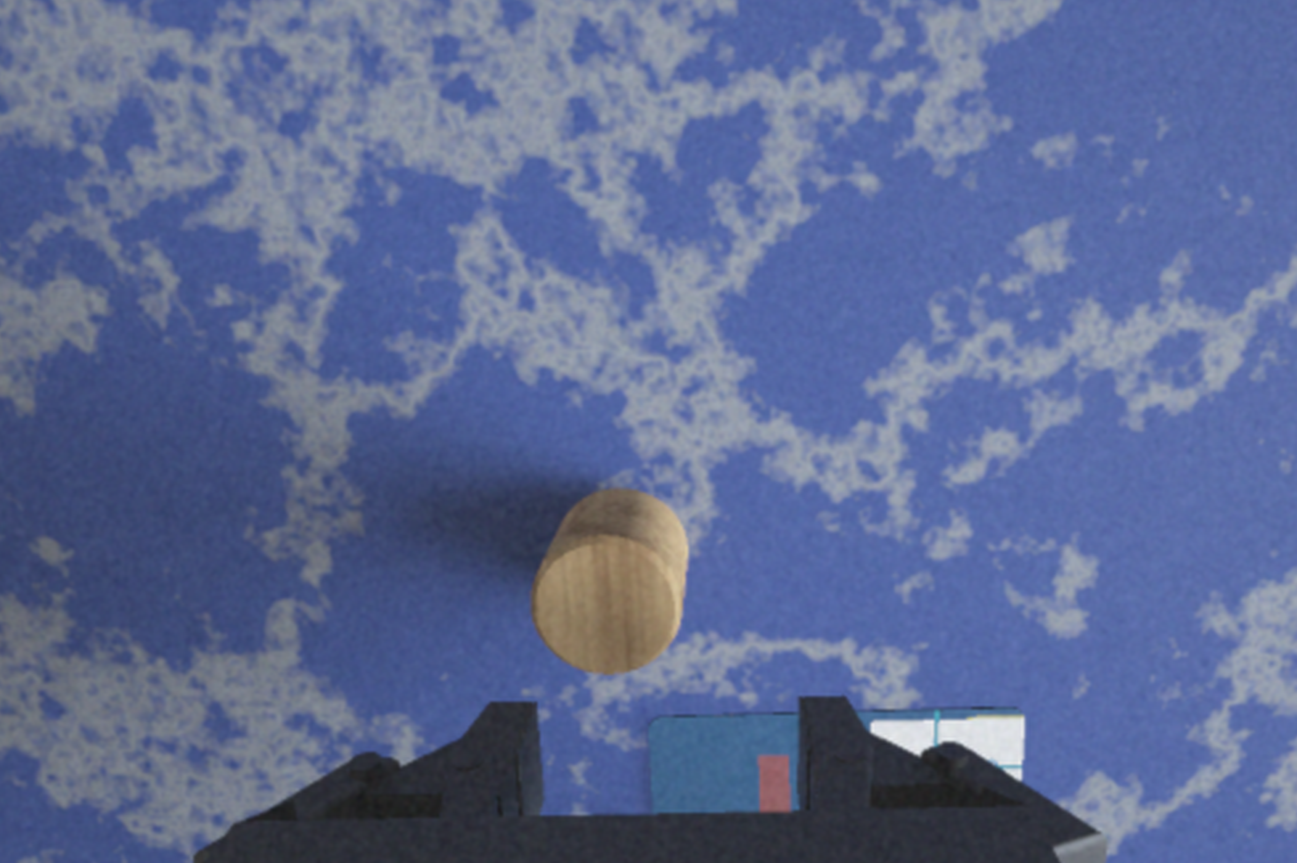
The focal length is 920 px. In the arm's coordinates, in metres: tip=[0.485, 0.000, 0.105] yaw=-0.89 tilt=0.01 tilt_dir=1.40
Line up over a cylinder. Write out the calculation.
Cylinder: at (612, 583)
Going straight down, the gripper lands at: (682, 618)
Error right in the picture ≈ -0.011 m
Error up in the picture ≈ 0.022 m
Picture right, in the arm's axes = (cos(yaw), sin(yaw)) = (cos(-0.89), sin(-0.89)) = (0.629, -0.777)
Picture up, in the arm's axes = (-sin(yaw), cos(yaw)) = (0.777, 0.629)
Move = error right × picture right + error up × picture up = -0.011 × (0.629, -0.777) + 0.022 × (0.777, 0.629) = (0.010, 0.022) m
Target = tip + move = (0.485, 0.000) + (0.010, 0.022) = (0.495, 0.022) m
Length of the move = √(0.010² + 0.022²) = 0.024 m
Already lined up (within 0.02 m)? 0.024 ≥ 0.02, so no
